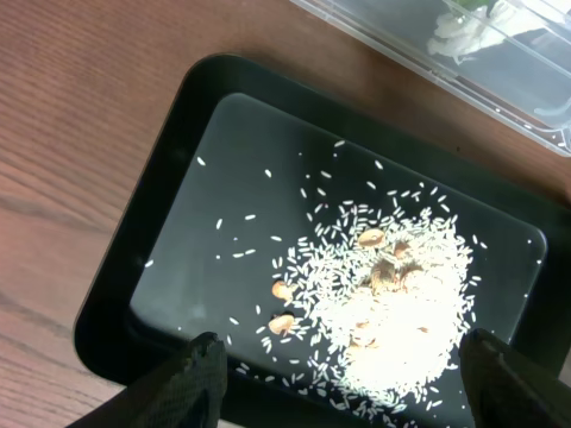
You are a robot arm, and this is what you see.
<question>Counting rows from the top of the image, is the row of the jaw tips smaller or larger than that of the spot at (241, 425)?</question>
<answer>smaller</answer>
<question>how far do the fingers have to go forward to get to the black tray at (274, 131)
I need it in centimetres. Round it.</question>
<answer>17</answer>
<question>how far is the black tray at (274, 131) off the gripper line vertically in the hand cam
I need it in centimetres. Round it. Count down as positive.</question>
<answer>-1</answer>
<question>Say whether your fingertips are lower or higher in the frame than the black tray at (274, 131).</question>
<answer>lower</answer>
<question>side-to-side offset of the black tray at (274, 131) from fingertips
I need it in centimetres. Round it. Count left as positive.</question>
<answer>+4</answer>
